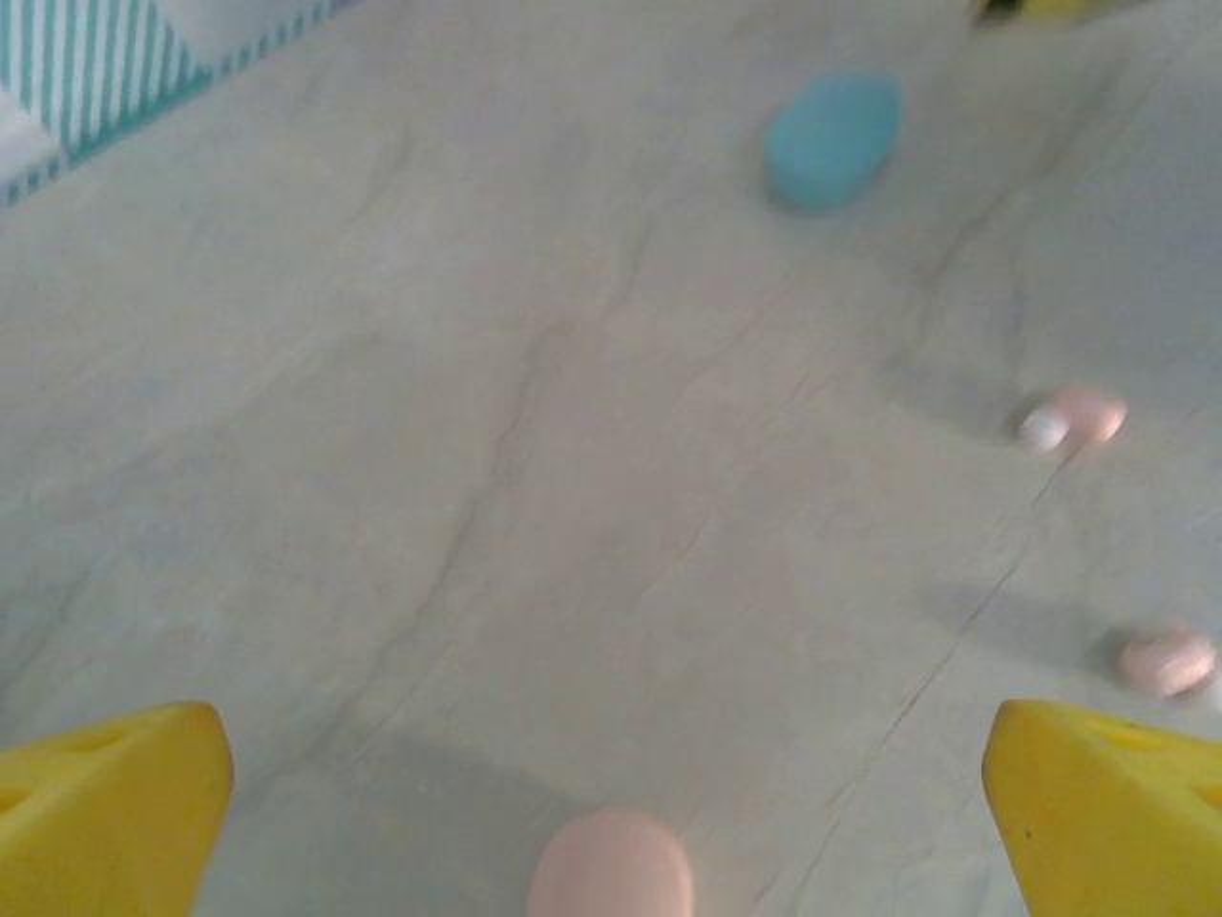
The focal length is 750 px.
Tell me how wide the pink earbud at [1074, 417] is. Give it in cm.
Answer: 1.9 centimetres
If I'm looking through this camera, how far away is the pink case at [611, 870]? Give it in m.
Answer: 0.188 metres
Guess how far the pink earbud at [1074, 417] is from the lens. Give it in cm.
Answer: 23.4 centimetres
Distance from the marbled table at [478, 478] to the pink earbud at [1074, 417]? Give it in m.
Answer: 0.198 metres
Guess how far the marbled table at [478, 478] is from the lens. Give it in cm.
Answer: 27.2 centimetres
